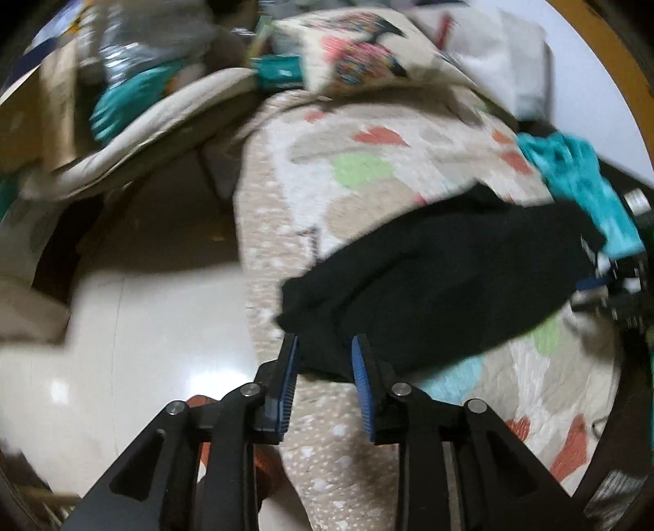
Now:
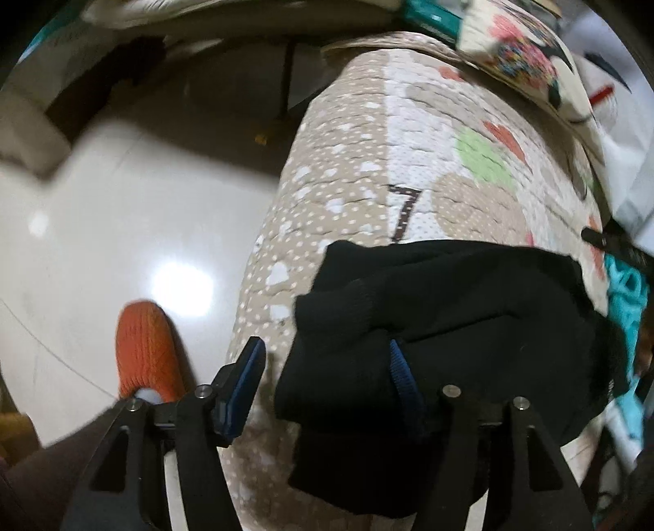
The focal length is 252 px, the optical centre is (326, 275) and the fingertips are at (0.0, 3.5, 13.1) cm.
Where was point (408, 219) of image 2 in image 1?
[316, 246]
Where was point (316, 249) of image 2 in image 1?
[277, 291]
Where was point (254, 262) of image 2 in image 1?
[250, 318]
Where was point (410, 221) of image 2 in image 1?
[318, 247]
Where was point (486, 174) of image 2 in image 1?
[362, 180]
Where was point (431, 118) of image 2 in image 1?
[310, 166]
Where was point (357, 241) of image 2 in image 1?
[295, 275]
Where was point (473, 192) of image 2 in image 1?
[354, 201]
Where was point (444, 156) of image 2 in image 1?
[326, 191]
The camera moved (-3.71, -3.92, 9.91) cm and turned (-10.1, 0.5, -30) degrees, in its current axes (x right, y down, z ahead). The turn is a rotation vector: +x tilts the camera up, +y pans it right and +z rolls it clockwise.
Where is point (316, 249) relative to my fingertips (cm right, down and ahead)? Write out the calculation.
Match in image 1: (277, 291)
Lens distortion: small
Without the rotation = (277, 291) rotated by (10.1, -0.5, 30) degrees = (284, 221)
Disparity in x = 284 - 316 = -32 px
Pixels from centre = 284 - 326 = -42 px
Depth = (focal length * move right - pixels from centre * move ahead) / disparity = (252 * (-3.71) - (-42) * 9.91) / (-32) = (-934.92 - (-416.22)) / (-32) = -518.7 / (-32) = 16.2 cm
Right of the camera = (x - centre x) * depth / focal length = (316 - 326) * 16.2 / 252 = -0.6 cm
Down from the camera = (y - centre y) * depth / focal length = (249 - 275) * 16.2 / 252 = -1.7 cm
From the fingertips = (right, down, depth) - fingertips = (-0.6, -1.7, 16.2) - (0.0, 3.5, 13.1) = (-0.6, -5.2, 3.1) cm
Would closing now pinch that exact spot? no
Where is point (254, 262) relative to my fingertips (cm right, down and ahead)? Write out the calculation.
Match in image 1: (250, 318)
Lens distortion: small
Without the rotation = (250, 318) rotated by (10.1, -0.5, 30) degrees = (248, 231)
Disparity in y = 231 - 262 = -31 px
Pixels from centre = 231 - 275 = -44 px
Depth = (focal length * move down - pixels from centre * move ahead) / disparity = (252 * (-3.92) - (-44) * 9.91) / (-31) = (-987.84 - (-436.04)) / (-31) = -551.8 / (-31) = 17.8 cm
Right of the camera: about -5.3 cm
Down from the camera: about -1.0 cm
From the fingertips = (right, down, depth) - fingertips = (-5.3, -1.0, 17.8) - (0.0, 3.5, 13.1) = (-5.3, -4.5, 4.7) cm
Would closing now pinch that exact spot? no
